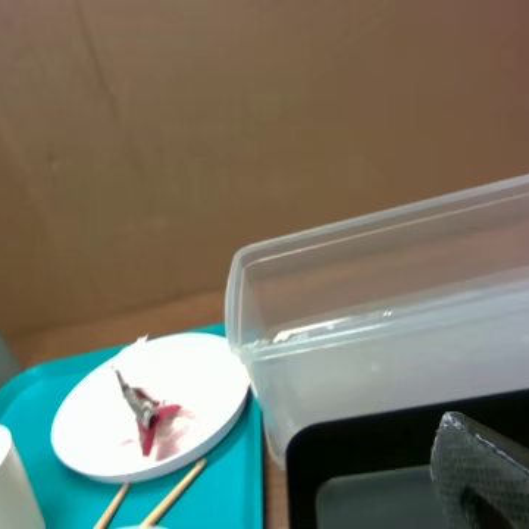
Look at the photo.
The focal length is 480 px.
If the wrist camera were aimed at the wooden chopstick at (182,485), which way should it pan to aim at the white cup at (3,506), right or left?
Left.
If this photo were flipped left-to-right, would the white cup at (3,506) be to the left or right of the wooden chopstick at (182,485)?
Right.
